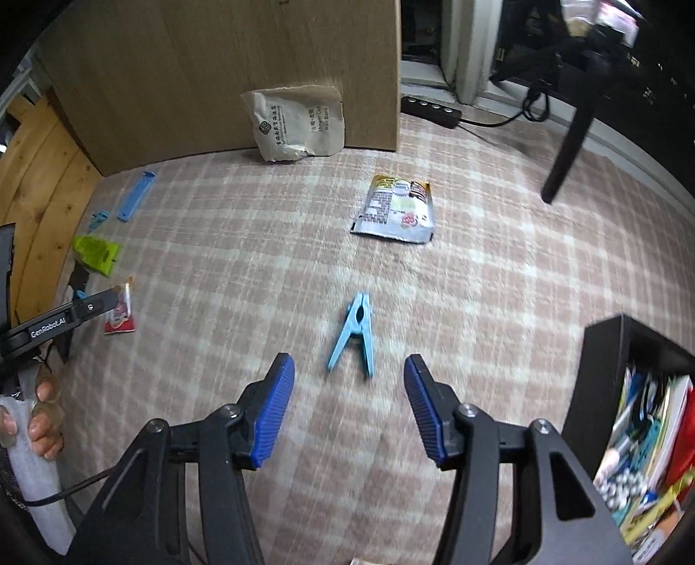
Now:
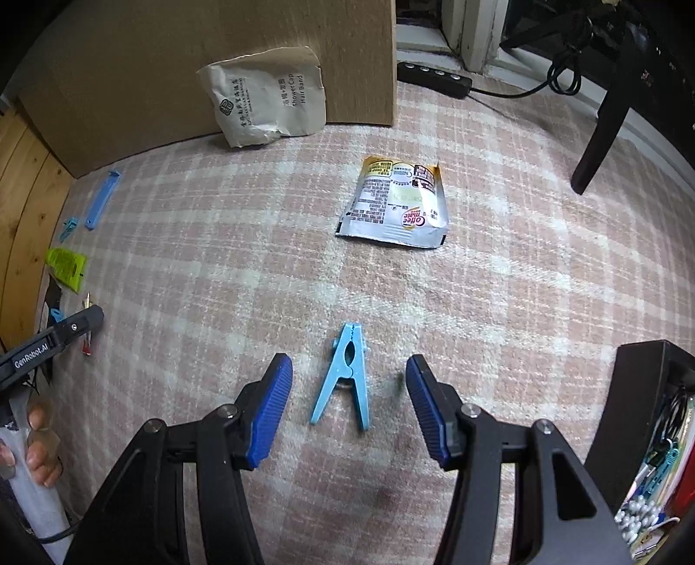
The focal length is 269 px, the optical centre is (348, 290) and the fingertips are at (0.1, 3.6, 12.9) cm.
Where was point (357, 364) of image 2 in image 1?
[366, 322]
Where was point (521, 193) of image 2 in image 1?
[496, 203]
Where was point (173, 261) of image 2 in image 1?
[212, 249]
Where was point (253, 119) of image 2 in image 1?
[286, 140]
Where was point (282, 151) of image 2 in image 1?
[308, 167]
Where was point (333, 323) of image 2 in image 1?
[347, 295]
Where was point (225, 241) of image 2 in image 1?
[261, 234]
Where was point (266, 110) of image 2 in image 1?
[298, 133]
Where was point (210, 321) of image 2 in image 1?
[246, 296]
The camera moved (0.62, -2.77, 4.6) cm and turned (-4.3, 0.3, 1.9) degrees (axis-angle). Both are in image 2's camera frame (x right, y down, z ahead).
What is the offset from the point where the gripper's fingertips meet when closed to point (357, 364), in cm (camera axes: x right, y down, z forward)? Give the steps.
In image 1: (366, 322)
Lens distortion: small
Corrected for the turn = (366, 322) rotated by (4.3, -0.3, -1.9) degrees = (365, 301)
Parallax in y = 301 - 364 = -63 px
Pixels from centre = 301 - 290 = 11 px
Depth = (focal length * move down - pixels from centre * move ahead) / parallax = (269 * (-2.77) - 11 * 4.6) / (-63) = (-745.13 - 50.6) / (-63) = -795.73 / (-63) = 12.6 cm
Right of the camera ~ 0.5 cm
Down from the camera ~ 3.6 cm
Offset = (right, down, depth) - fingertips = (0.5, 3.6, 12.6) - (0.1, 3.6, 12.9) = (0.4, 0.0, -0.3) cm
Between the fingers? yes
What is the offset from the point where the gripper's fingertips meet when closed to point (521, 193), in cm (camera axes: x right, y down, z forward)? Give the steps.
In image 1: (496, 203)
Lens distortion: too large to triangulate
Estimated depth ~ 14.3 cm
Right of the camera ~ 11.6 cm
Down from the camera ~ -6.5 cm
Offset = (right, down, depth) - fingertips = (11.6, -6.5, 14.3) - (0.1, 3.6, 12.9) = (11.5, -10.1, 1.4) cm
Between the fingers? no
